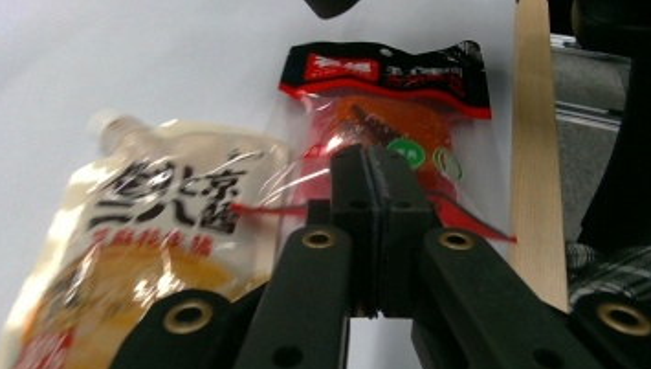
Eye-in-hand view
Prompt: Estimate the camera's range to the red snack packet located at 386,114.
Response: around 18.8 cm

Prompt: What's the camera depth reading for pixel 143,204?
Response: around 16.3 cm

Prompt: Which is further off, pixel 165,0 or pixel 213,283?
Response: pixel 165,0

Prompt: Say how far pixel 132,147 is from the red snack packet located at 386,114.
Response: around 11.8 cm

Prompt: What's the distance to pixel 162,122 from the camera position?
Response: around 21.8 cm

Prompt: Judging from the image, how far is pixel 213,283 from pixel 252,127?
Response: around 9.9 cm

